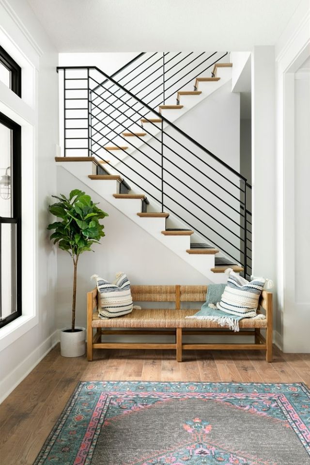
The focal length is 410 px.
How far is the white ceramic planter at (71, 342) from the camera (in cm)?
379.3
